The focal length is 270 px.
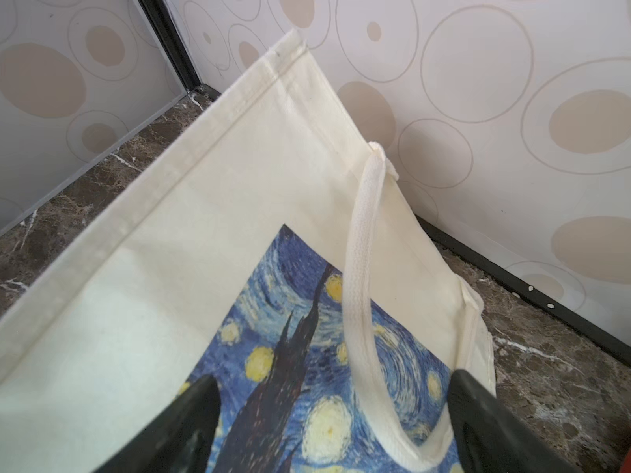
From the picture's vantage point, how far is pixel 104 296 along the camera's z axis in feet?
0.367

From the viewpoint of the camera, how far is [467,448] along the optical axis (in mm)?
79

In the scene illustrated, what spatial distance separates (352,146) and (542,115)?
0.661 feet

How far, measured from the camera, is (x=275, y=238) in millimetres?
151

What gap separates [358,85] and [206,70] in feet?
1.270

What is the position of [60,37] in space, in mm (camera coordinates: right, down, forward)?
(-398, -292, 441)

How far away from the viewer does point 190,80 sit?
1.976ft

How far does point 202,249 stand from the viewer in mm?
130

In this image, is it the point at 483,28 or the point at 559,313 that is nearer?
the point at 483,28

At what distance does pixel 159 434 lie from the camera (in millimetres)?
68

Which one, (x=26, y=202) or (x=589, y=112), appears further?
(x=26, y=202)

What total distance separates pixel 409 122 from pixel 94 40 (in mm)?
544

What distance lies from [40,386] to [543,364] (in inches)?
18.19

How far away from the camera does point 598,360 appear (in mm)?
319

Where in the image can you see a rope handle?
(359, 286)

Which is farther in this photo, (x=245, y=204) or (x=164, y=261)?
(x=245, y=204)

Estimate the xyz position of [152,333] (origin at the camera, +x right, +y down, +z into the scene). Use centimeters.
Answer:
(-6.8, 3.8, 11.7)

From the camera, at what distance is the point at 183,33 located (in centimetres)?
52.7
